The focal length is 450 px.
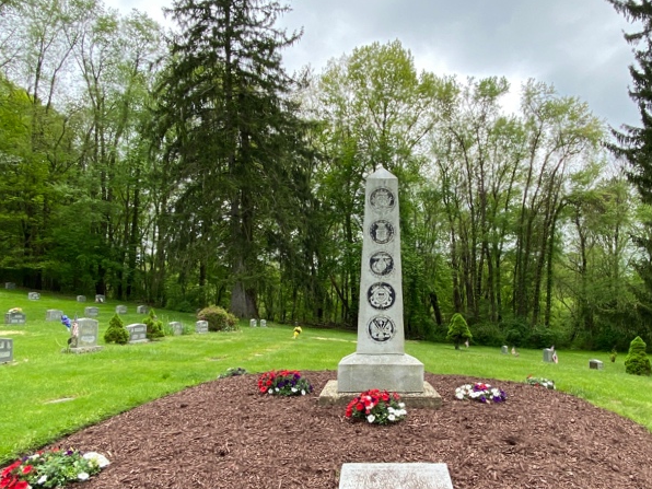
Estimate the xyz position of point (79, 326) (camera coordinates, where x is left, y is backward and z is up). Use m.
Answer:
(5.59, -11.07, -1.99)

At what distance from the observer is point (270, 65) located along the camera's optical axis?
21.1 meters

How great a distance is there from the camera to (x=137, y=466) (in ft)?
12.8

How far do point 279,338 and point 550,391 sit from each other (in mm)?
10572

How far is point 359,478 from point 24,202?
104 ft

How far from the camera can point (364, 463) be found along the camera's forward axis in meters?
3.65

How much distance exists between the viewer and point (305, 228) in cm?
2104

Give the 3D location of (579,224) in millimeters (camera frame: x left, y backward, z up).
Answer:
(-16426, -27534, 1229)

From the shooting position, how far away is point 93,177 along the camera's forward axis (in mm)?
29100

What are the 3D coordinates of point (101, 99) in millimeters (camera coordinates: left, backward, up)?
(13687, -31692, 8733)

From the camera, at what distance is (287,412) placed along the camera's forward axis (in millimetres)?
5078

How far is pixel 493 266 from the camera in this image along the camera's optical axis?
2933 centimetres

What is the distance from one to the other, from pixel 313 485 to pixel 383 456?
82cm

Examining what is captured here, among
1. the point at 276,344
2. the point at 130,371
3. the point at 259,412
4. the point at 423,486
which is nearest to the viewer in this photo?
the point at 423,486

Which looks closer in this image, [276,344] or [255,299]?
[276,344]

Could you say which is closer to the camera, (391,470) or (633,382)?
(391,470)

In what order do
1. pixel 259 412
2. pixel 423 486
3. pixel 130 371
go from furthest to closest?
pixel 130 371 > pixel 259 412 > pixel 423 486

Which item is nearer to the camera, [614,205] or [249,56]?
[249,56]

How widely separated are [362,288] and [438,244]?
24199 millimetres

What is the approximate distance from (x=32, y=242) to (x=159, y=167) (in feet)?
35.9

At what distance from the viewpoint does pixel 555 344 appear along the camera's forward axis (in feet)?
82.2

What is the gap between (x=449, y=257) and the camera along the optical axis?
2985 cm

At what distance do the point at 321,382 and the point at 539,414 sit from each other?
3.21m
